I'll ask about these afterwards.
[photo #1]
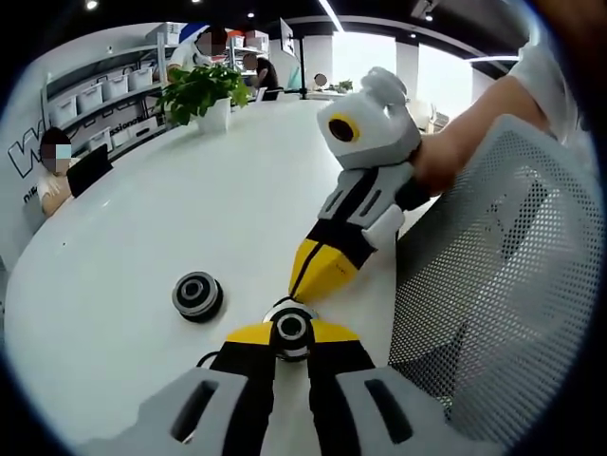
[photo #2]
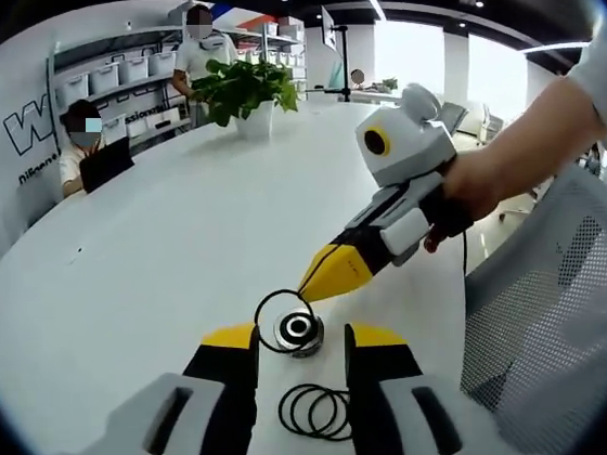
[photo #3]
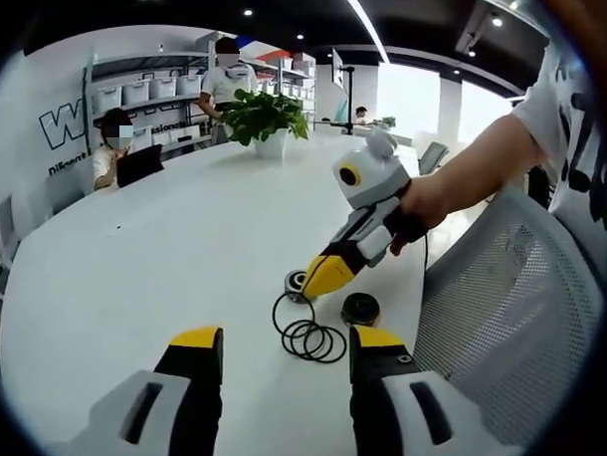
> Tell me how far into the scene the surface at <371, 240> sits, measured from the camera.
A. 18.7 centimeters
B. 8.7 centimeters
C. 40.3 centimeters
A
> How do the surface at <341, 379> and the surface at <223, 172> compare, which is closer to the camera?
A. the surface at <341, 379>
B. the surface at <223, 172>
A
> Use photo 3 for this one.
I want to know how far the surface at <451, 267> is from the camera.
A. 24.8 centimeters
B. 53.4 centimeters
A
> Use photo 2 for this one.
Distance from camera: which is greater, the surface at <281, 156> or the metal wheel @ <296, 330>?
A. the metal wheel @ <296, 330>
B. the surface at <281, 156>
B
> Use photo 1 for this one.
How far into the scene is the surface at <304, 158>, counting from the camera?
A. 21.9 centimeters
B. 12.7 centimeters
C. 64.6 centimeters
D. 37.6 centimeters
D
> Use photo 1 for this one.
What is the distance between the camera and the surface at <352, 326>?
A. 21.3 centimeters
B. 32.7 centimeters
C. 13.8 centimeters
C
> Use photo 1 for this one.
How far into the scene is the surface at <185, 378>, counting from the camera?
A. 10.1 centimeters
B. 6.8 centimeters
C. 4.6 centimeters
C
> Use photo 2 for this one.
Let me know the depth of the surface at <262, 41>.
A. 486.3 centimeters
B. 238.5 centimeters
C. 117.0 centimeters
B
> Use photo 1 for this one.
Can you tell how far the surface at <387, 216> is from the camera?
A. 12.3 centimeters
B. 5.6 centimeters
A
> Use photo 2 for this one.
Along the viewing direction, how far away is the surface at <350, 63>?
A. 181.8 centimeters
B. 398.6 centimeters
B
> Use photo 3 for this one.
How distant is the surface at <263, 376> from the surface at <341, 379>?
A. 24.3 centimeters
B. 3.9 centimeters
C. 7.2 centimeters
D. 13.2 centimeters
C
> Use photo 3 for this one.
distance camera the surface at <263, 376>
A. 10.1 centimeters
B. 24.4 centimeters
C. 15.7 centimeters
C
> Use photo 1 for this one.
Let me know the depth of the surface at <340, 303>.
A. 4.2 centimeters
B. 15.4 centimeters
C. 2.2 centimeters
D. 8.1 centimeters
B
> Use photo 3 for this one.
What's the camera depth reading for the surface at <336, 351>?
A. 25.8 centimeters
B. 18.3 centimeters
B
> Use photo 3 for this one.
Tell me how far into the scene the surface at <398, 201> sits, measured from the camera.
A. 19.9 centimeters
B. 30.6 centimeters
A
